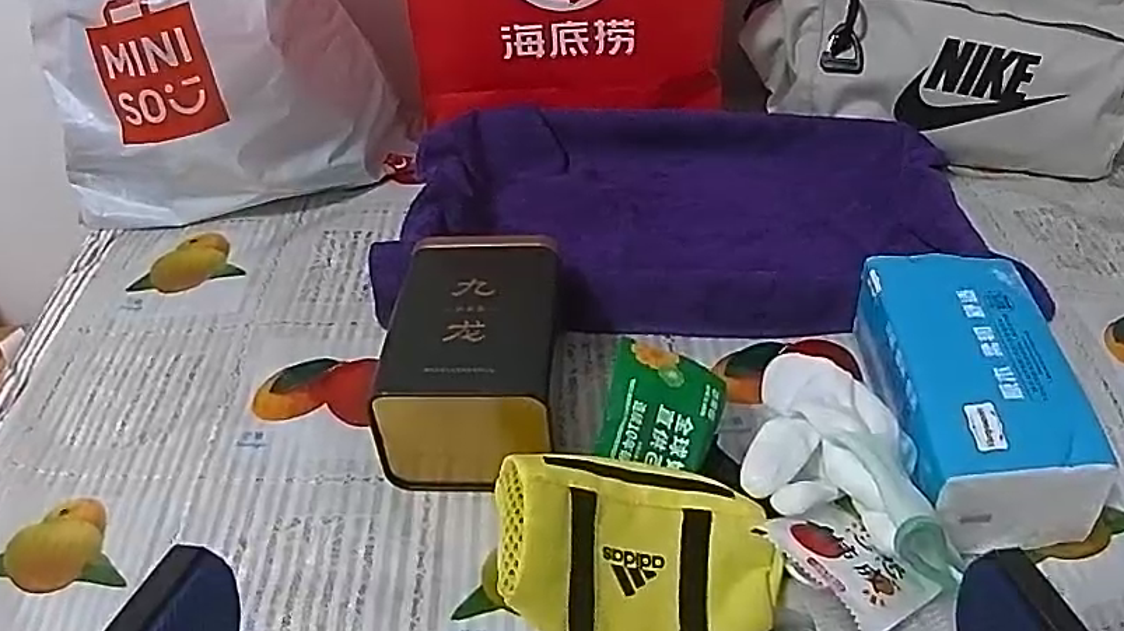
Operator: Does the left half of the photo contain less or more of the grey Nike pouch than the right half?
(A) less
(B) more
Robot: (A) less
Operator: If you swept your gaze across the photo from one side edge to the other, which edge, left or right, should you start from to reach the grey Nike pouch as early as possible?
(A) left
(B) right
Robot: (B) right
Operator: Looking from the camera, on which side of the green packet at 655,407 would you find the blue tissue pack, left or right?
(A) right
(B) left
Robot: (A) right
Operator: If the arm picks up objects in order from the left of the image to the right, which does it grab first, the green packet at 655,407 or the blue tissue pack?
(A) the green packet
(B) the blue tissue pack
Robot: (A) the green packet
